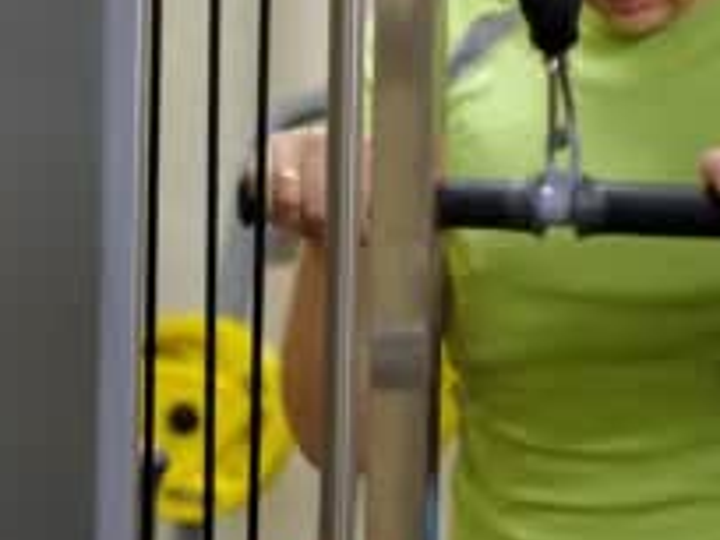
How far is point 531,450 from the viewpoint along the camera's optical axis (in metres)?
1.73

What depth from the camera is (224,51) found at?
1.30 metres

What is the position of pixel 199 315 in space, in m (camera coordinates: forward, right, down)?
(1.54, -0.09, 0.03)

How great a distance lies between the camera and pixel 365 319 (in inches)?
56.7

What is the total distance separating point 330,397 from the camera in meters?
1.37

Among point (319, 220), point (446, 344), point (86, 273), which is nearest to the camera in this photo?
point (86, 273)

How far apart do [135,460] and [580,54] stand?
91 cm

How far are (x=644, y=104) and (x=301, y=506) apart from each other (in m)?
0.51

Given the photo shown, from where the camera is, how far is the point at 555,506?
5.65 feet

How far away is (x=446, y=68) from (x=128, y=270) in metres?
0.75

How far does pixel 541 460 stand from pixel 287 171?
14.2 inches

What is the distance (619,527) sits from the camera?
1693 mm

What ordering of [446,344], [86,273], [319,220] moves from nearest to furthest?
[86,273] < [319,220] < [446,344]

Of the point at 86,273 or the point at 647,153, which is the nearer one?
the point at 86,273

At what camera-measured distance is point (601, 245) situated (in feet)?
5.55

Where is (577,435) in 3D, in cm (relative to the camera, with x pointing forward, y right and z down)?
(171, 14, 10)

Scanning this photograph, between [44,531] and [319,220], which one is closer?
[44,531]

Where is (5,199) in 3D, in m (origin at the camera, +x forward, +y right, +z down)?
(0.92, -0.12, -0.02)

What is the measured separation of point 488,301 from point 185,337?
223 millimetres

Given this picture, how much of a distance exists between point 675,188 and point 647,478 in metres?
0.25

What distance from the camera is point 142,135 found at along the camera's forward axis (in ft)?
3.20

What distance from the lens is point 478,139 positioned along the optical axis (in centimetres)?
174
